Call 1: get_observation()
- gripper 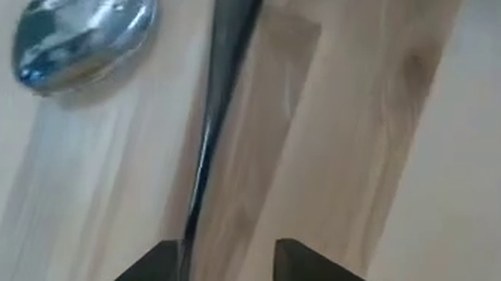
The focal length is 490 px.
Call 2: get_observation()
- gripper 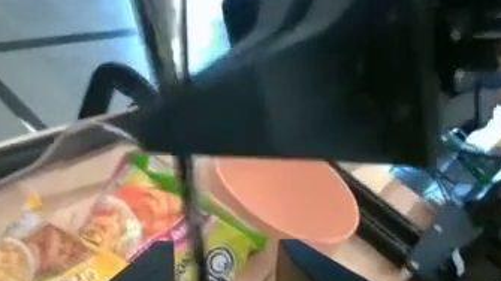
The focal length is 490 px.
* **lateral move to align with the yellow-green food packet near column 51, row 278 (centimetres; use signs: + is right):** -9
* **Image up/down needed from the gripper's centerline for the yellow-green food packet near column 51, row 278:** down
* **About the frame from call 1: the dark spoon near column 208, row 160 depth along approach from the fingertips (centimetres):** 7
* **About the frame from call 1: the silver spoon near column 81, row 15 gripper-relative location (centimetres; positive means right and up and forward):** -4, 5, 7
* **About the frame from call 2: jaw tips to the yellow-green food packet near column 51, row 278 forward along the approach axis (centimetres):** 14
